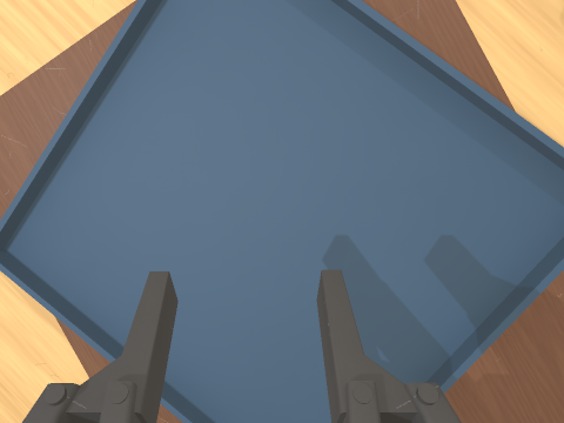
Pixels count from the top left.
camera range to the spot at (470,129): 222 mm
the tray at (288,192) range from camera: 234 mm
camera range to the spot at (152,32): 231 mm
